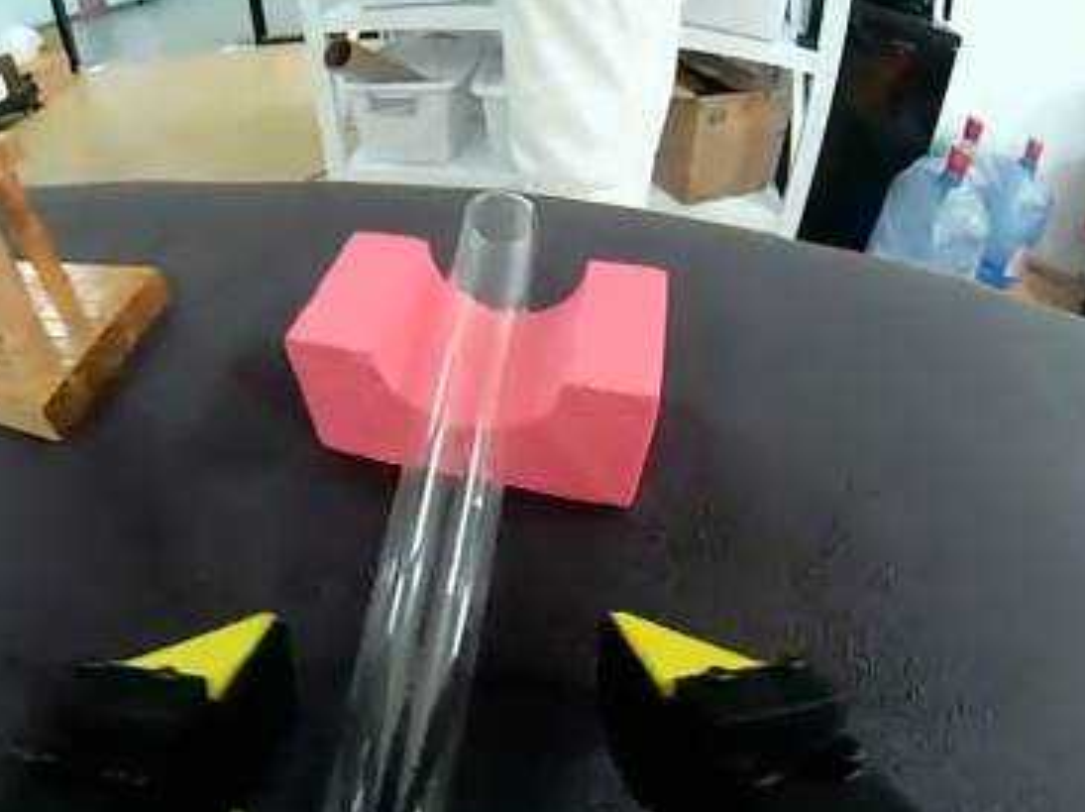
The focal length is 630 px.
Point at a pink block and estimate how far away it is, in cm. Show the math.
Location: (590, 406)
Opposite edges: (285, 343), (660, 390)
Size in pixels = √((660 - 285)² + (390 - 343)²) = 378 px
Real size ≈ 7.9 cm
Distance = focal length × real size / size in pixels = 630 × 7.9 / 378 = 13.2 cm
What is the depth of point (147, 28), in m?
3.14
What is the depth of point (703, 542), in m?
0.14
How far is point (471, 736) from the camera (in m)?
0.11
